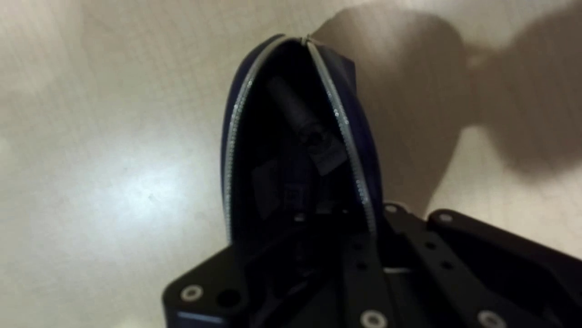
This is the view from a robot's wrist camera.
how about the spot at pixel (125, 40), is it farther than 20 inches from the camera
no
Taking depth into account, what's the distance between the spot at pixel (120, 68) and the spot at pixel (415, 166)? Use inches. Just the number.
9.5
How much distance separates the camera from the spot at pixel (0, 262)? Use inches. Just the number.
11.6
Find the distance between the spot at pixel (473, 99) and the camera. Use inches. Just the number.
9.8
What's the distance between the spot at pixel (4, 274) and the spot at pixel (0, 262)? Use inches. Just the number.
0.4
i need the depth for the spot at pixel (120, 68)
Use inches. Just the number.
10.1
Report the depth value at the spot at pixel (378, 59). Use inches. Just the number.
9.7
